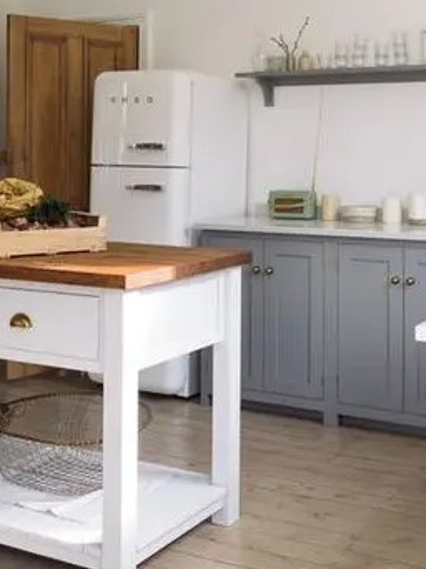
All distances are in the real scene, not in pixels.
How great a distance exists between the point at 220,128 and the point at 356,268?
111 centimetres

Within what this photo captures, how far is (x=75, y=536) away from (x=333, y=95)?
269 cm

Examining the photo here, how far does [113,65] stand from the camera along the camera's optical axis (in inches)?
199

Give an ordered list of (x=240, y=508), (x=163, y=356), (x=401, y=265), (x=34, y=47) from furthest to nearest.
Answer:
1. (x=34, y=47)
2. (x=401, y=265)
3. (x=240, y=508)
4. (x=163, y=356)

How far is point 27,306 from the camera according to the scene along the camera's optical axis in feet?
8.37

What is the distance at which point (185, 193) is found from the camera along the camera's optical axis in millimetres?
4332

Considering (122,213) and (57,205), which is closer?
(57,205)

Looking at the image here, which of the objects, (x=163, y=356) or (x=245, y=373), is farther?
(x=245, y=373)

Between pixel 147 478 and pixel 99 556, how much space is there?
56cm

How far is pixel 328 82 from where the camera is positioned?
4.47 meters

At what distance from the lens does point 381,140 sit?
14.3ft

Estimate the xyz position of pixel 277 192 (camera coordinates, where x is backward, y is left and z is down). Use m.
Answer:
(-4.45, -0.33, -0.47)

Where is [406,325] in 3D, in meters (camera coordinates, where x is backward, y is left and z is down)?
(-3.85, -0.86, 0.18)

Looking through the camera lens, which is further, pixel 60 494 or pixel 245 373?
pixel 245 373

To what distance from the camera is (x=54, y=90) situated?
4887 millimetres

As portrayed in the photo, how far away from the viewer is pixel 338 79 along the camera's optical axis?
440 cm

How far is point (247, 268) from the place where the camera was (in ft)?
13.9

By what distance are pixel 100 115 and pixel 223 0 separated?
1.00 meters

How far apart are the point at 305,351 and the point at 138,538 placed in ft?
5.47

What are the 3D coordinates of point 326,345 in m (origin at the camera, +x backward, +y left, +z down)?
(-4.09, -0.53, 0.28)

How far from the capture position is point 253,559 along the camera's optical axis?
2798mm

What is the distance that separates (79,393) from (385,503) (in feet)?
3.89

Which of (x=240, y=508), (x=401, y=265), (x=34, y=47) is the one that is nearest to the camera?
(x=240, y=508)
